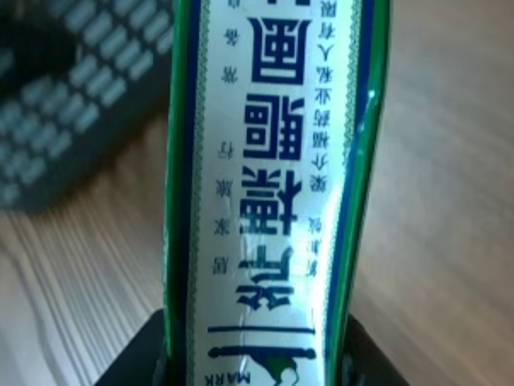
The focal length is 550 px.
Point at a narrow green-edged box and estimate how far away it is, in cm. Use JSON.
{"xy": [283, 19], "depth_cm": 7.3}
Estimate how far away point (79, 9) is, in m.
0.425
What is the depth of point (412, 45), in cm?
46.0
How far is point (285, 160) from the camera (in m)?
0.074
